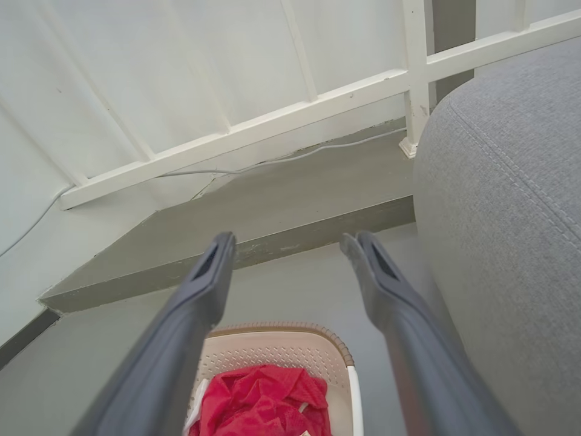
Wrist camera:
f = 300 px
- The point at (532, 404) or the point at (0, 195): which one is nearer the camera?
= point at (532, 404)
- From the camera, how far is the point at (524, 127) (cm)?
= 22.1
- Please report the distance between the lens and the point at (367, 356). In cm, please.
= 45.0
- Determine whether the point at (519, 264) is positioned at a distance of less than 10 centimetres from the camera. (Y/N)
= N
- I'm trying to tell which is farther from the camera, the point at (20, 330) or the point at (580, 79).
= point at (20, 330)
